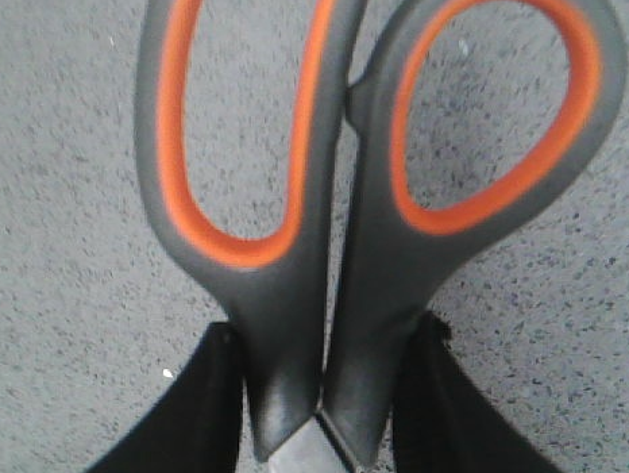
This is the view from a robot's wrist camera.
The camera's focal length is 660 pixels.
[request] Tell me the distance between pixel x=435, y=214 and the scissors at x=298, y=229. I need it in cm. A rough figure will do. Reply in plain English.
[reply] From pixel x=435, y=214 to the scissors at x=298, y=229 it is 2 centimeters.
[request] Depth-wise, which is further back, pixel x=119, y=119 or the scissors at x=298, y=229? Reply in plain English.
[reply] Of pixel x=119, y=119 and the scissors at x=298, y=229, the more remote from the camera is pixel x=119, y=119.
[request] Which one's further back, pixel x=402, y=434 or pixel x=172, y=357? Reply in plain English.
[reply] Given pixel x=402, y=434 and pixel x=172, y=357, the farther one from the lens is pixel x=172, y=357.
